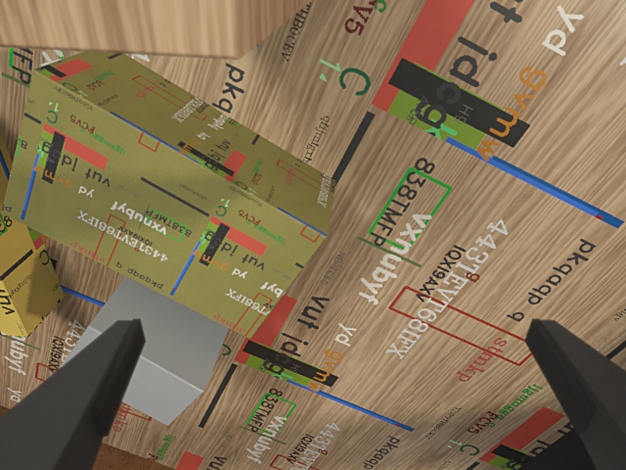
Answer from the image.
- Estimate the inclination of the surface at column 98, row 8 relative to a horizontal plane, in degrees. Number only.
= 0
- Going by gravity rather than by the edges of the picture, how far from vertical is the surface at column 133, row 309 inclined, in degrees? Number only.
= 0
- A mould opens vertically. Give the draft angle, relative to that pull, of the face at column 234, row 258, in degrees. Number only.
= 90
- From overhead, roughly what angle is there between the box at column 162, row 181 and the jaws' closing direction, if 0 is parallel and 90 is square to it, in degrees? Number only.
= 30
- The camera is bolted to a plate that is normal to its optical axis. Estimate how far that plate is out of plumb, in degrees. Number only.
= 57
